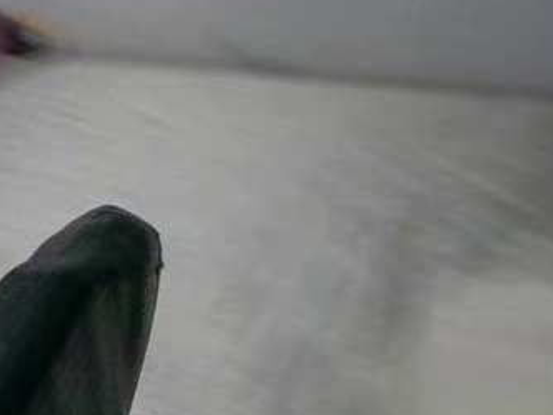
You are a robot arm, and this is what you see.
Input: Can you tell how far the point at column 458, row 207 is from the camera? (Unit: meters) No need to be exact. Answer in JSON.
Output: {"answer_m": 0.86}
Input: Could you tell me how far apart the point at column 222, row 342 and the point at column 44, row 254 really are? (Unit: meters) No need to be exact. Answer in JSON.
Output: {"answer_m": 0.61}
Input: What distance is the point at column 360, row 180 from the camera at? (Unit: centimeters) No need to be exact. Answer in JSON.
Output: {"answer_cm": 94}
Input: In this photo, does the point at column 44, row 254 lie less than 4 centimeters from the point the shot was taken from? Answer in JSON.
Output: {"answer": false}
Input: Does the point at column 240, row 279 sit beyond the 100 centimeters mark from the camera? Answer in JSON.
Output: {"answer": false}
